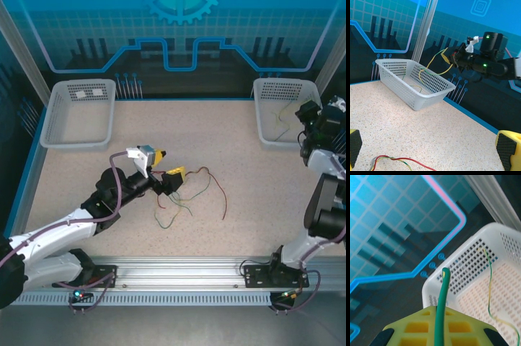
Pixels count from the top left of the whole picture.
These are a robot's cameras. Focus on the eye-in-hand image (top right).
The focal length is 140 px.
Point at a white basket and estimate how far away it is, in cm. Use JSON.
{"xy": [403, 90], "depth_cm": 57.8}
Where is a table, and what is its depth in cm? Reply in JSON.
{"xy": [418, 133], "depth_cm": 48.0}
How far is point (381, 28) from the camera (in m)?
0.621
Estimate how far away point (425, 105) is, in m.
0.587
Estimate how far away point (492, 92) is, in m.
0.658
